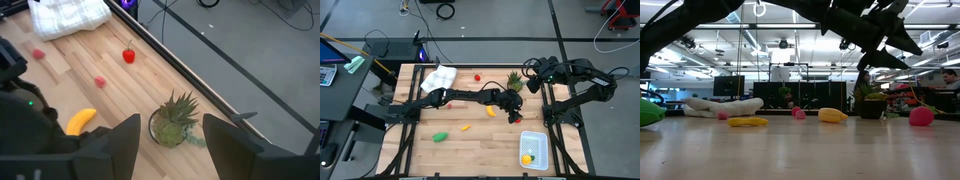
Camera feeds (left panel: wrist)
Along the hand's up/down axis, how far is the potted plant at [172, 125] from the gripper's pointing line, in cm? down: 15.8
From the jaws, how far left or right is the banana at [80, 121], in cm? left: 21.4
depth of the potted plant at [172, 125]
In cm, please. Digits only. 38.8
What distance is the banana at [80, 121] from the camera at, in cm? Digits only. 41.6
wrist camera: gripper needs up or down to point at the banana at [80, 121]? down
